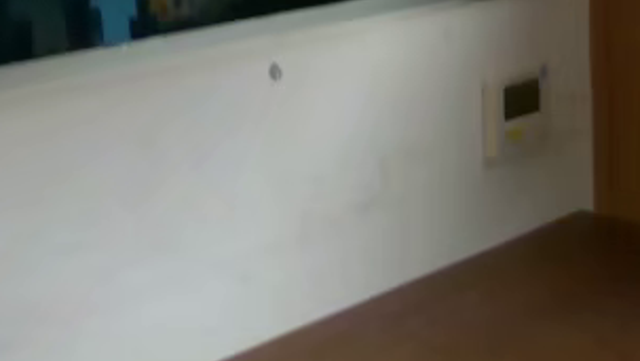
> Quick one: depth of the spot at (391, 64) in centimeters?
about 90.7 centimeters
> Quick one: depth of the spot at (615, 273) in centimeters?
about 97.0 centimeters
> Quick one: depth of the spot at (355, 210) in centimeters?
about 91.3 centimeters
